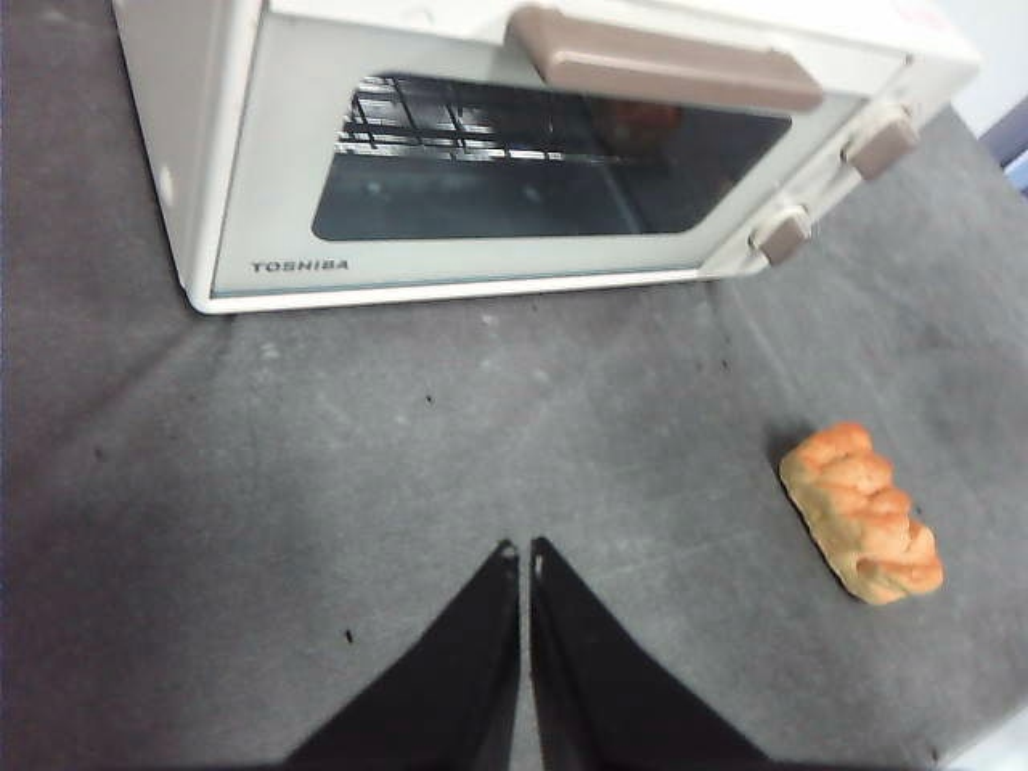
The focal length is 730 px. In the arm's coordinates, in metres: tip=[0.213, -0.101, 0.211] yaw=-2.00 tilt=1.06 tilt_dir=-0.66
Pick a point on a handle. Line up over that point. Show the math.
Handle: pixel (662, 61)
Where the gripper would land: (328, 750)
Offset right in the picture ≈ 0.044 m
Offset up in the picture ≈ 0.172 m
Picture right, in the arm's axes = (cos(yaw), sin(yaw)) = (cos(-2.00), sin(-2.00)) = (-0.416, -0.909)
Picture up, in the arm's axes = (-sin(yaw), cos(yaw)) = (0.909, -0.416)
Move = offset right × picture right + offset up × picture up = 0.044 × (-0.416, -0.909) + 0.172 × (0.909, -0.416) = (0.138, -0.112) m
New position = tip + move = (0.213, -0.101) + (0.138, -0.112) = (0.351, -0.213) m
Length of the move = √(0.138² + (-0.112)²) = 0.178 m
Already lined up (within 0.02 m)? 0.178 ≥ 0.02, so no
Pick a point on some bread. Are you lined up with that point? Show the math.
Bread: pixel (864, 513)
Where the gripper would land: (328, 750)
Offset right in the picture ≈ 0.270 m
Offset up in the picture ≈ 0.135 m
Picture right, in the arm's axes = (cos(yaw), sin(yaw)) = (cos(-2.00), sin(-2.00)) = (-0.416, -0.909)
Picture up, in the arm's axes = (-sin(yaw), cos(yaw)) = (0.909, -0.416)
Move = offset right × picture right + offset up × picture up = 0.270 × (-0.416, -0.909) + 0.135 × (0.909, -0.416) = (0.010, -0.302) m
New position = tip + move = (0.213, -0.101) + (0.010, -0.302) = (0.223, -0.403) m
Length of the move = √(0.010² + (-0.302)²) = 0.302 m
Lined up (within 0.02 m)? 0.302 ≥ 0.02, so no
